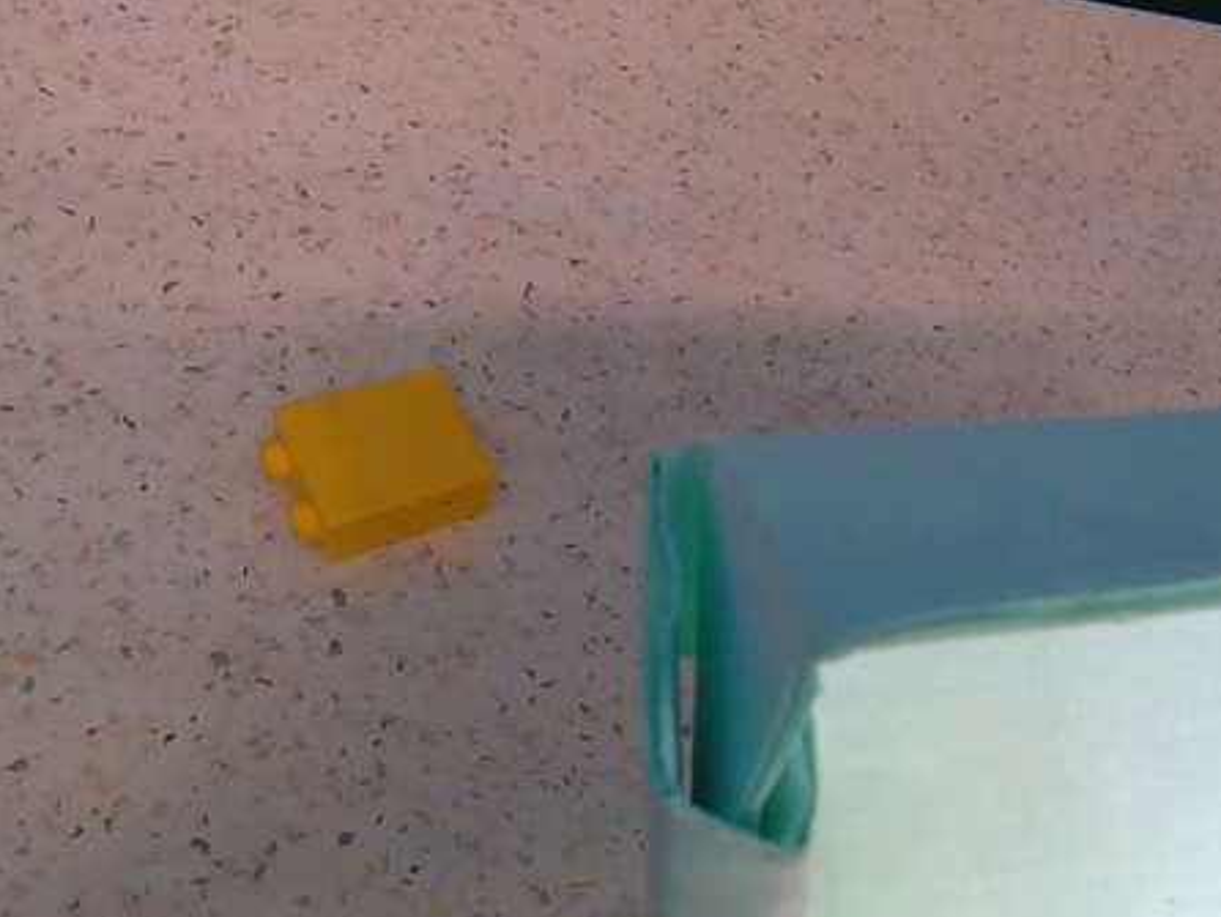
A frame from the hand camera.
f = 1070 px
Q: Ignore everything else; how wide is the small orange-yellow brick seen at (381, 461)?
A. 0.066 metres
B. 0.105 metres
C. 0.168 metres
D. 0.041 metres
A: D
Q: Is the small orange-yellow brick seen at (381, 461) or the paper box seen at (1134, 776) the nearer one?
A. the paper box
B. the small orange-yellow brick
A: A
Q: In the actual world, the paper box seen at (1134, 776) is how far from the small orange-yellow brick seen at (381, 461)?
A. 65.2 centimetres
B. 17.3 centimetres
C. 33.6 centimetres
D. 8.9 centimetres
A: B
